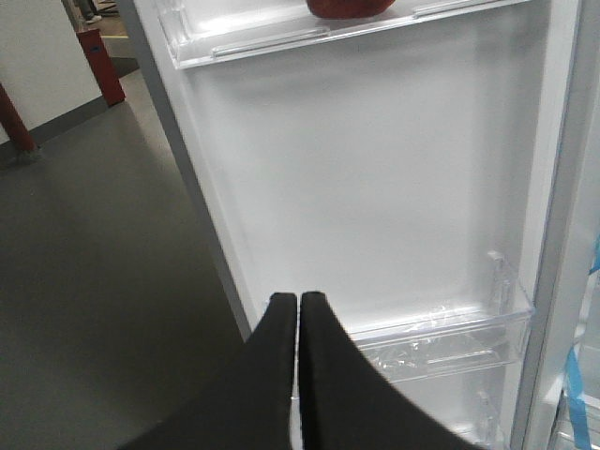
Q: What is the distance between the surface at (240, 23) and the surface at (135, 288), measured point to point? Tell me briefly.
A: It's about 1691 mm.
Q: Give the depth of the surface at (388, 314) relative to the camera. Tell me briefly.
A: The depth is 575 mm.
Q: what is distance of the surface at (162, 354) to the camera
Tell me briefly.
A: Looks like 1544 mm.
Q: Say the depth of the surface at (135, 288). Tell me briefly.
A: About 1855 mm.
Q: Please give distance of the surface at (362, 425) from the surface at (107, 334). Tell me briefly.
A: Close to 1815 mm.
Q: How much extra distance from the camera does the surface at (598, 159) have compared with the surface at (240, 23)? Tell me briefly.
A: It's 102 mm farther away.
